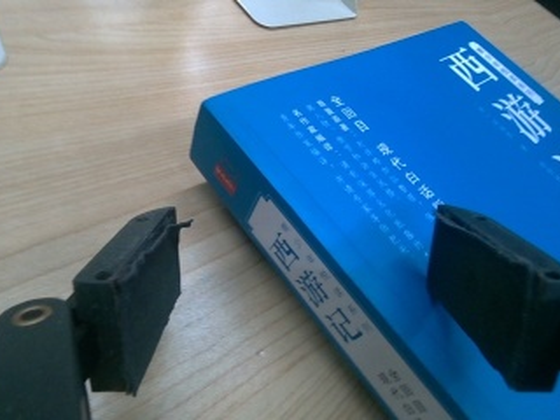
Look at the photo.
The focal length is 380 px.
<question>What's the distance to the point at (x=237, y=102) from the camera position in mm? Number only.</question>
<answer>119</answer>
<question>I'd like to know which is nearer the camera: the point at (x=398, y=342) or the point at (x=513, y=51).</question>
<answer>point at (x=398, y=342)</answer>
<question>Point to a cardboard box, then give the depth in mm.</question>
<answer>cardboard box not visible</answer>
